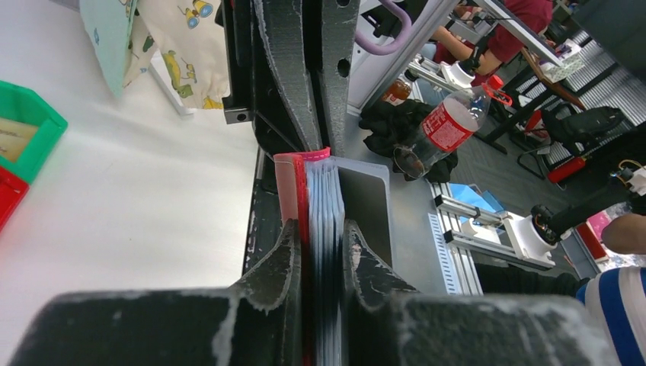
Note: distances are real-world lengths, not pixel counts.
> How distant is the point at (x=209, y=19) from the point at (x=499, y=322)? Reply in plain English.
About 496mm, straight-line.
> distance camera the point at (x=300, y=24)
Reply in plain English.
Roughly 157mm from the viewpoint.
> Could you check which is nearer to the camera, the point at (x=209, y=19) or the point at (x=499, y=322)? Reply in plain English.
Pretty sure it's the point at (x=499, y=322).
> Camera distance of the point at (x=407, y=272)? Reply in plain English.
About 715mm.
> distance camera the point at (x=561, y=71)
Reply in plain English.
Somewhere near 2848mm.
> From the camera, how far is the point at (x=589, y=149)? Reply in plain English.
3615mm from the camera.
> camera to the point at (x=516, y=92) distance pls
Reply in plain English.
The depth is 4207mm.
> distance the point at (x=407, y=272) and the point at (x=589, y=149)
Reply in plain English.
That's roughly 4018mm.
